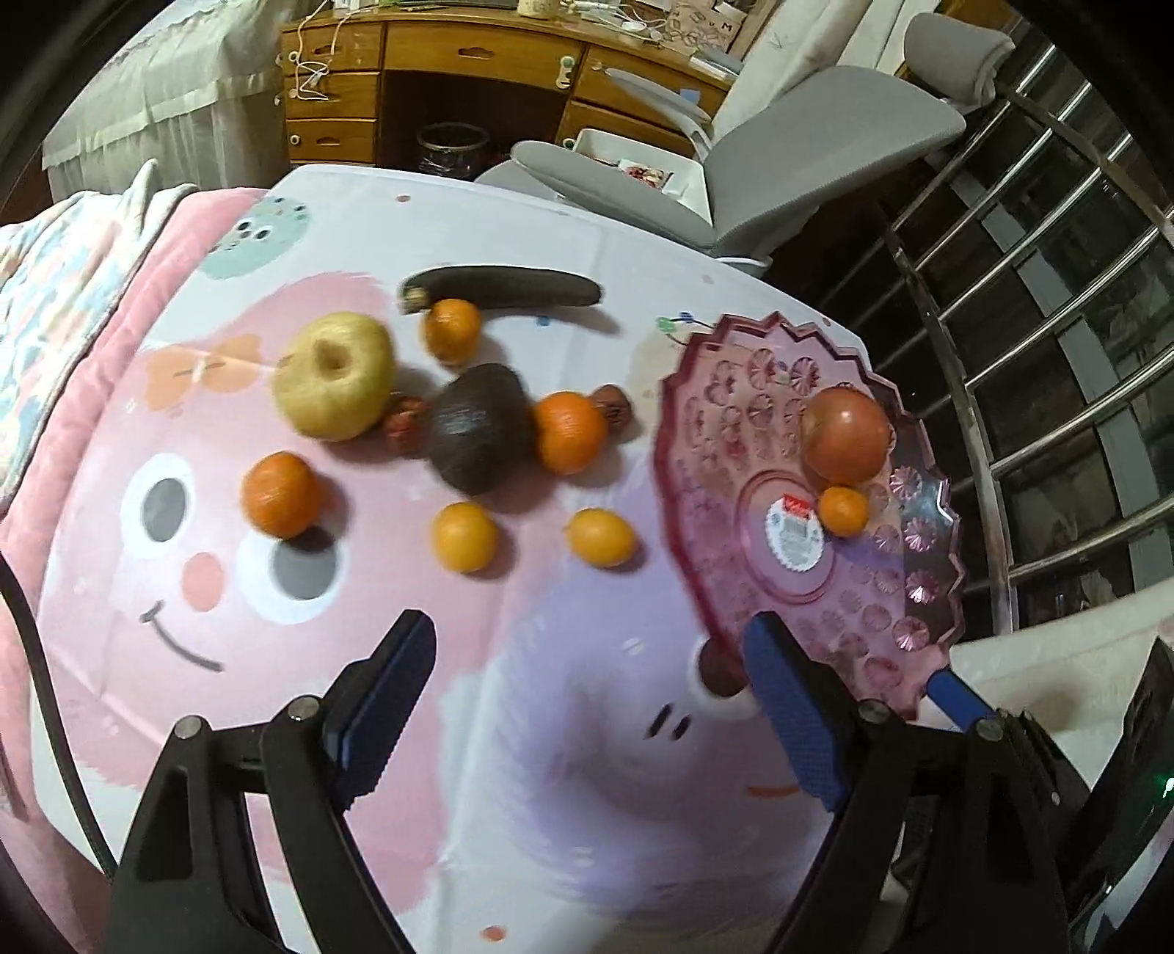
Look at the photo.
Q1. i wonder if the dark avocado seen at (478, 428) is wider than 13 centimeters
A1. Nope.

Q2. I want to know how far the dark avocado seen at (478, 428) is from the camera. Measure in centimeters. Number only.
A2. 20.9

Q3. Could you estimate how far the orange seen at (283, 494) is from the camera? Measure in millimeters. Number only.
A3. 186

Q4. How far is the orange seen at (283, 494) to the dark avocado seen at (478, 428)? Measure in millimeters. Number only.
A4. 104

